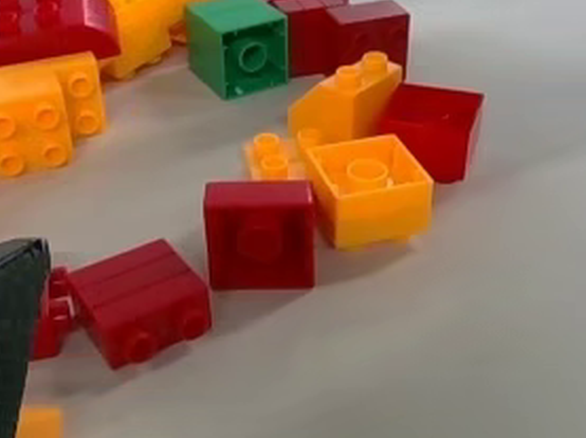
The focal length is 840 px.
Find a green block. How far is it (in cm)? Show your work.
Position in the image: (235, 32)
Endpoints: (188, 48), (287, 42)
Size in the image = √((287 - 188)² + (48 - 42)²) = 99 px
Actual size ≈ 4.3 cm
Depth = focal length × actual size / size in the image = 840 × 4.3 / 99 = 36.5 cm
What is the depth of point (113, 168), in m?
0.305
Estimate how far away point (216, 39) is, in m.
0.332
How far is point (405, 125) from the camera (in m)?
0.273
